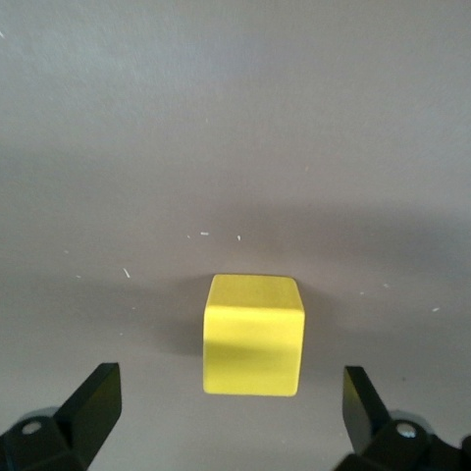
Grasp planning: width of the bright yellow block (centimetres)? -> That'd be about 5 centimetres.
